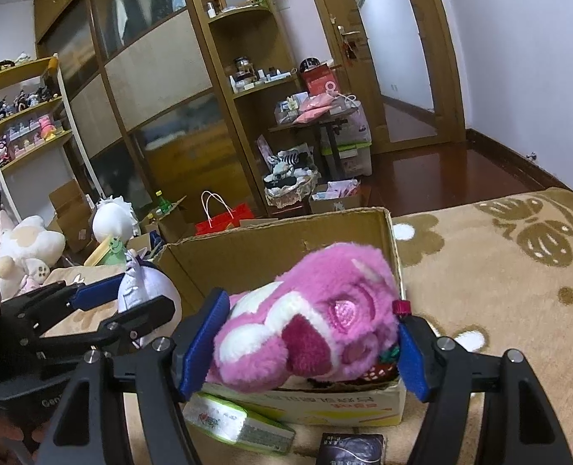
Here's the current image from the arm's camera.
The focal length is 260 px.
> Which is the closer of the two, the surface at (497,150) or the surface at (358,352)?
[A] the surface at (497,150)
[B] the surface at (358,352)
B
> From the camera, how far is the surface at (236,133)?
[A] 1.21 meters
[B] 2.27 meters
A
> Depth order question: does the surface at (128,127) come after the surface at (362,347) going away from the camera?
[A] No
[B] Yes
B
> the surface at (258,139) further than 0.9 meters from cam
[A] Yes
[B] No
A
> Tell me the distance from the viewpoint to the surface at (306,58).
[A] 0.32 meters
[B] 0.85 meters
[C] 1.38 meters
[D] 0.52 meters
C
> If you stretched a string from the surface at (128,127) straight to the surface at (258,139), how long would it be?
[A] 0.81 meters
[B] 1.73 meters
A
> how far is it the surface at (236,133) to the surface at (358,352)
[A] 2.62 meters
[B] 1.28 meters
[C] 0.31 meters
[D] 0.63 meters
B
